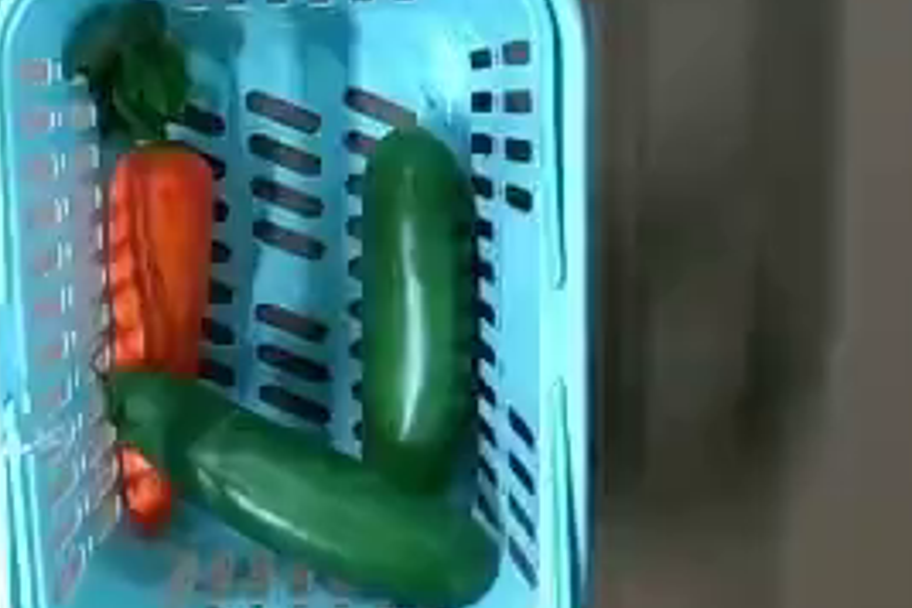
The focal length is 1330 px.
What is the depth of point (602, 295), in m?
0.578
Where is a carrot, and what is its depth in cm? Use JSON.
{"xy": [158, 213], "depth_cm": 53.2}
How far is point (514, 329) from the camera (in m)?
0.484
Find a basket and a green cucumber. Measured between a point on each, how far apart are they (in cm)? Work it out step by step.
Basket: at (333, 22), depth ≈ 55.6 cm
Green cucumber: at (264, 476), depth ≈ 51.3 cm
Difference in the image plane ≈ 18.8 cm
Depth difference = 55.6 − 51.3 = 4.3 cm
Distance = √(difference in the image plane² + depth difference²) = √(18.8² + 4.3²) = 19.3 cm
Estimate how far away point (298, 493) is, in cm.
51.1
